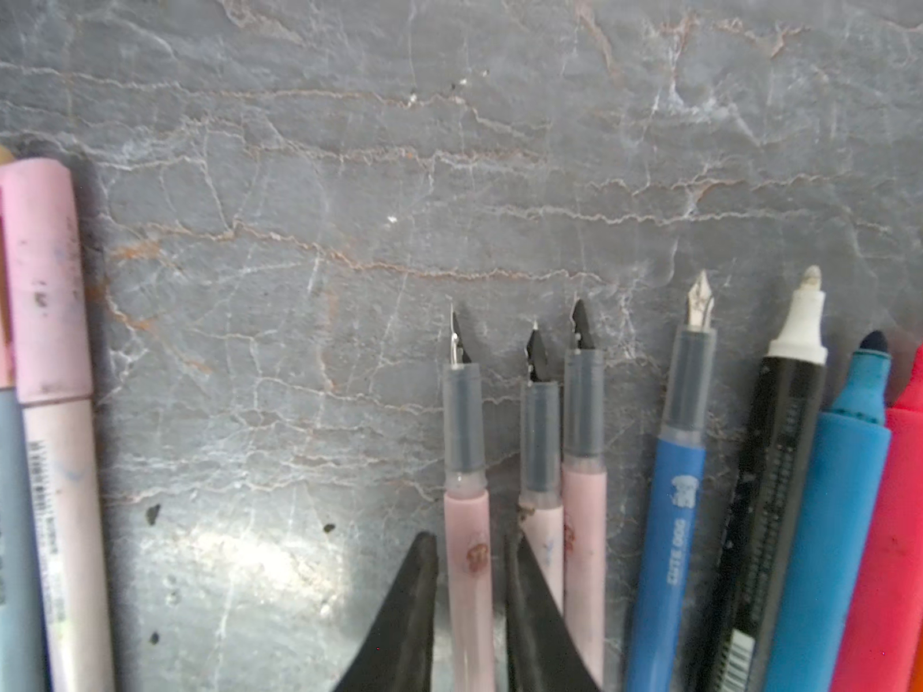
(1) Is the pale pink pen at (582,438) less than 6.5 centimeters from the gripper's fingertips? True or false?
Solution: True
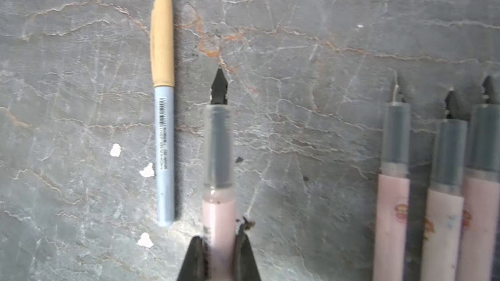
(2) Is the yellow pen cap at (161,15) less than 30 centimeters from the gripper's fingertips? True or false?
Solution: True
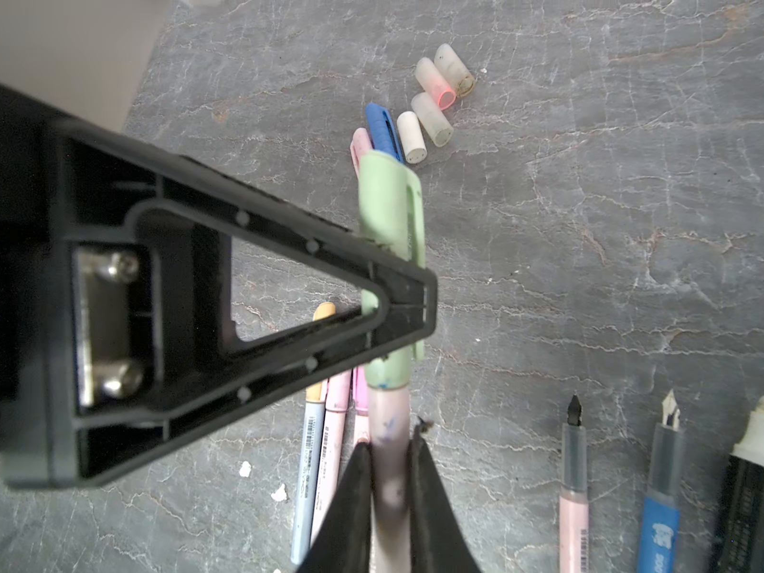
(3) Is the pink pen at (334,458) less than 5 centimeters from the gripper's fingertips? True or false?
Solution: False
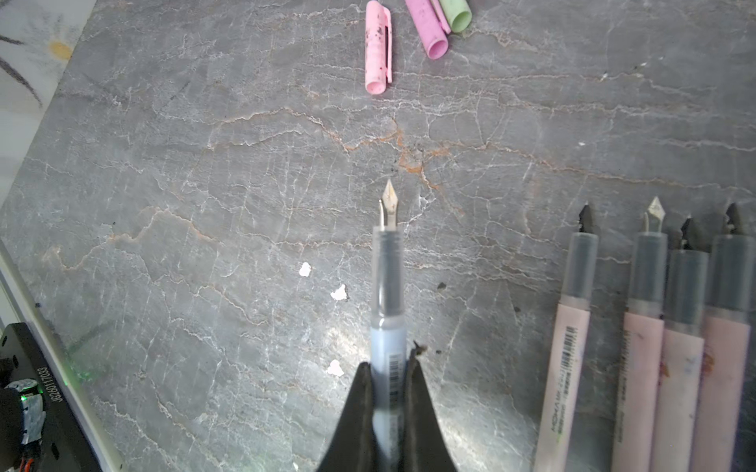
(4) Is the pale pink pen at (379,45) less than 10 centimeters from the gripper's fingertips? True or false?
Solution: False
